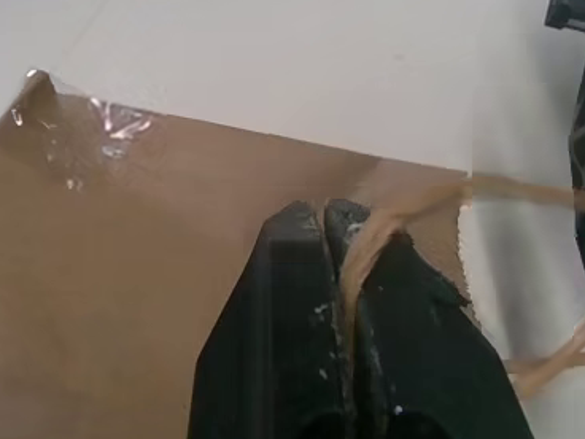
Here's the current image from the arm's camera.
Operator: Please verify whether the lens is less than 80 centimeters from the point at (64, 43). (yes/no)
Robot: Yes.
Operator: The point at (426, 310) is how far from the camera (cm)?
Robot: 6.8 centimeters.
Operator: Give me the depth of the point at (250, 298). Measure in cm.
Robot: 7.1 centimeters.
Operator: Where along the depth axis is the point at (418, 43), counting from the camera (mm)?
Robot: 352 millimeters.
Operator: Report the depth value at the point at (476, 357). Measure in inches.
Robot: 2.6 inches.
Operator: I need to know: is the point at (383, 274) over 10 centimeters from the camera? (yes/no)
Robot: No.
